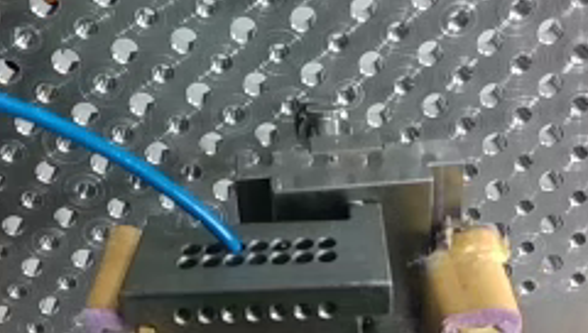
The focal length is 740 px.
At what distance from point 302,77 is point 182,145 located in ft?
0.16

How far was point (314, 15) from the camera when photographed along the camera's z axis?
0.782 feet

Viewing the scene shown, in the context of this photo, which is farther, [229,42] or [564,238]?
[564,238]

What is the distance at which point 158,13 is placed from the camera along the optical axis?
23.6cm

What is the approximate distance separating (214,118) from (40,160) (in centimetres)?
6.4

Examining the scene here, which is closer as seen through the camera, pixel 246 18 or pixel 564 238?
pixel 246 18

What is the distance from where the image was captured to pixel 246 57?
0.24 meters

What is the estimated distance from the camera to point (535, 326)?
1.026 feet

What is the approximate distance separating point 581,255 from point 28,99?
0.22 m

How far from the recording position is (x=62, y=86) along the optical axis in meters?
0.25

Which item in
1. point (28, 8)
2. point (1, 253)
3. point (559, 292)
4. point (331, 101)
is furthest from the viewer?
point (559, 292)

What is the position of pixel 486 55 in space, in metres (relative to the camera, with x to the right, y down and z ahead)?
(0.065, -0.038, 0.248)

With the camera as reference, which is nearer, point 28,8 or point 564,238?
point 28,8

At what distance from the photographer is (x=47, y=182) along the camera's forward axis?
0.875ft

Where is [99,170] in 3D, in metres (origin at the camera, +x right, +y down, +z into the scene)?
(-0.070, 0.001, 0.265)

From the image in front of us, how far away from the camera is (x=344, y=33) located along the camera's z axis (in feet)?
0.79

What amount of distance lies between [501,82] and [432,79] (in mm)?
24

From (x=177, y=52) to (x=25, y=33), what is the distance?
0.159 ft

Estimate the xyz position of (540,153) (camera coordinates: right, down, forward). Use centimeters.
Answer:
(9.0, -0.5, 26.9)

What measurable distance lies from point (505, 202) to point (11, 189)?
0.600 ft

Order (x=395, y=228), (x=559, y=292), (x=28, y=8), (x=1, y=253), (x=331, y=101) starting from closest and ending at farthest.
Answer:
(x=395, y=228) < (x=28, y=8) < (x=331, y=101) < (x=1, y=253) < (x=559, y=292)

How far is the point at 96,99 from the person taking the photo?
0.821 ft

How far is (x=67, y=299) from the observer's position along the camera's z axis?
295 millimetres
